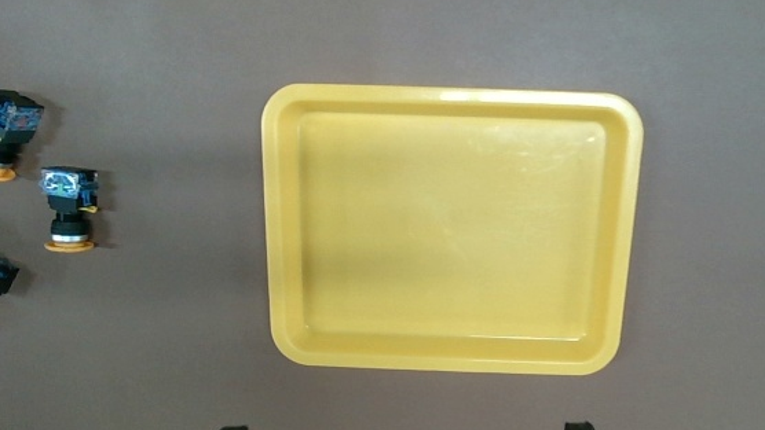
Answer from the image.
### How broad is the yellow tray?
About 33.0 centimetres, judging by the image.

